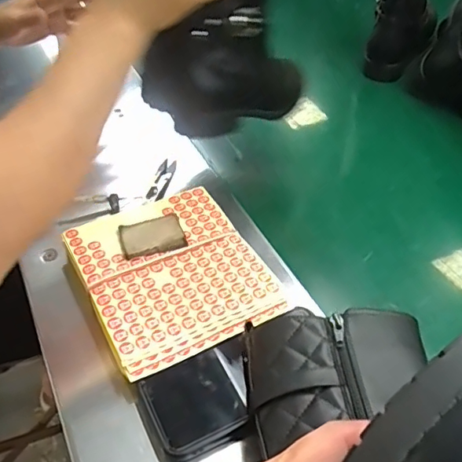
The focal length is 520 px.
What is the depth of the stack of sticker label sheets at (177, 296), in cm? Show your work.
Opposite edges: (111, 351), (276, 276)
Actual size ≈ 17.3 cm
Apparent size = √((276 - 111)² + (351 - 276)²) = 181 px
Depth = focal length · actual size / apparent size = 520 · 17.3 / 181 = 49.7 cm
